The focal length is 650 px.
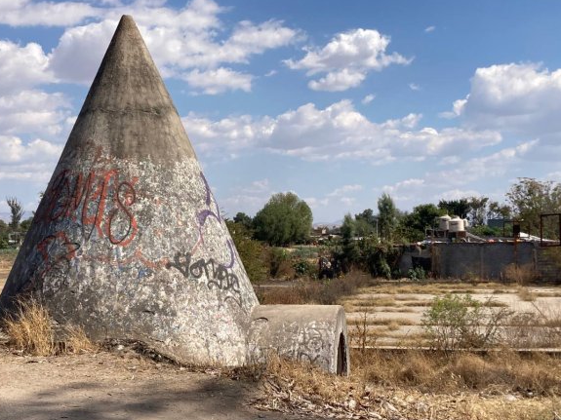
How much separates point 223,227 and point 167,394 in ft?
8.10

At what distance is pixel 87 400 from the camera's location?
15.8 feet

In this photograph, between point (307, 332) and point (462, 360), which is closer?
point (307, 332)

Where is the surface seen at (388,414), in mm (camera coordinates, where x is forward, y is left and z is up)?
(5433, -910, -1722)

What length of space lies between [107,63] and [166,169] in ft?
5.06

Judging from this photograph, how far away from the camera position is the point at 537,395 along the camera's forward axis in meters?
7.68

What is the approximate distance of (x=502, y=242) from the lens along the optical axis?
27289 mm

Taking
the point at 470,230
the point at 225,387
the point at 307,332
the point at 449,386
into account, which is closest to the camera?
the point at 225,387

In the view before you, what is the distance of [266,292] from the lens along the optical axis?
1511 cm

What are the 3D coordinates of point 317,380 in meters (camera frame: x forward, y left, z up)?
(5.65, -0.32, -1.49)

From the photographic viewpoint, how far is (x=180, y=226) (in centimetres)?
655

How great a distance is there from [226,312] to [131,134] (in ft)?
6.99

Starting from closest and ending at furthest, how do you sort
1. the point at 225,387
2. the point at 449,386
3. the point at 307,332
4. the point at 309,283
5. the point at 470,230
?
the point at 225,387 → the point at 307,332 → the point at 449,386 → the point at 309,283 → the point at 470,230

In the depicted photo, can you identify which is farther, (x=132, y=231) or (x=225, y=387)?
(x=132, y=231)

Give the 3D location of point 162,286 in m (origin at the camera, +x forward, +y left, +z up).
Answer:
(6.19, 1.13, -0.73)

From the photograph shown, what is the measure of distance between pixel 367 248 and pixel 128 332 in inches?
939

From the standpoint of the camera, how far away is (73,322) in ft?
19.8

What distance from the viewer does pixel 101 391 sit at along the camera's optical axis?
16.6 feet

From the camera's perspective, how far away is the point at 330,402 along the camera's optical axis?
17.6ft

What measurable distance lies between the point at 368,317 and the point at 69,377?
11.5 metres

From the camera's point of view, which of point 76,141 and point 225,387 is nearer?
point 225,387

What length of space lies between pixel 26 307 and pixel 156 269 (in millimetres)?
1259

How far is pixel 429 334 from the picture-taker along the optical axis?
1029 centimetres
